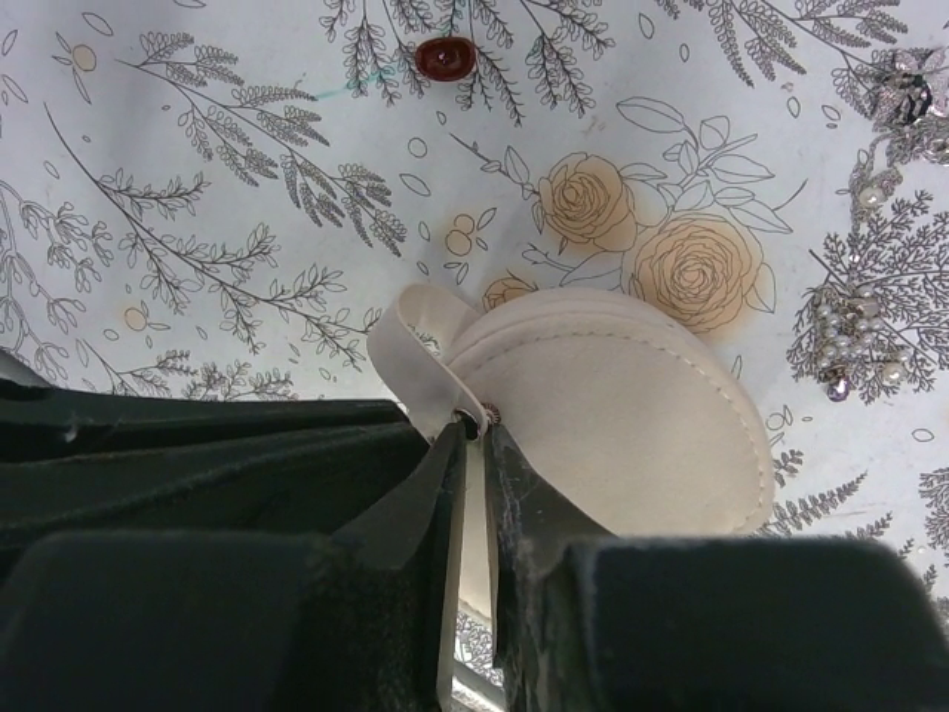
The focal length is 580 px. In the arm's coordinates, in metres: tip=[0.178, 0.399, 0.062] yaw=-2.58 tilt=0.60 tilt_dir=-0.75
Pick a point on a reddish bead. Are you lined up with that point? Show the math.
Reddish bead: at (447, 58)
Where the gripper would land if lowered vertically: (507, 369)
Error right in the picture ≈ -0.017 m
Error up in the picture ≈ 0.097 m
Picture right, in the arm's axes = (cos(yaw), sin(yaw)) = (cos(-2.58), sin(-2.58)) = (-0.846, -0.533)
Picture up, in the arm's axes = (-sin(yaw), cos(yaw)) = (0.533, -0.846)
Move = error right × picture right + error up × picture up = -0.017 × (-0.846, -0.533) + 0.097 × (0.533, -0.846) = (0.066, -0.073) m
Goal = tip + move = (0.178, 0.399) + (0.066, -0.073) = (0.244, 0.326) m
Length of the move = √(0.066² + (-0.073)²) = 0.098 m
Lined up (within 0.02 m)? 0.098 ≥ 0.02, so no
